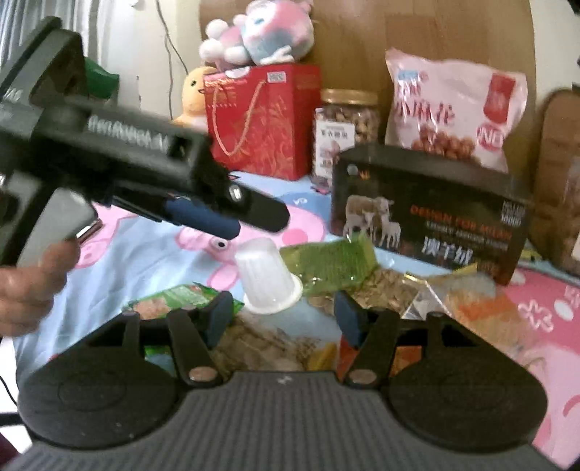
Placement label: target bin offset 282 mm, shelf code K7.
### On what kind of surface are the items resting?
A colourful patterned cloth

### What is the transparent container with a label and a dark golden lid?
A jar

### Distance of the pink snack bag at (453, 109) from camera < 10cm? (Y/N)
N

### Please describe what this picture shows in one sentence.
A black robotic gripper is positioned over a cluttered collection of snack packets, with a jar, boxes and plush toys in the background and part of a person's hand visible at the left.

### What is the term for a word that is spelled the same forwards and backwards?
Such a word is called a palindrome.

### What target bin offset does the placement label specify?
The label specifies a target bin offset of 282 mm.

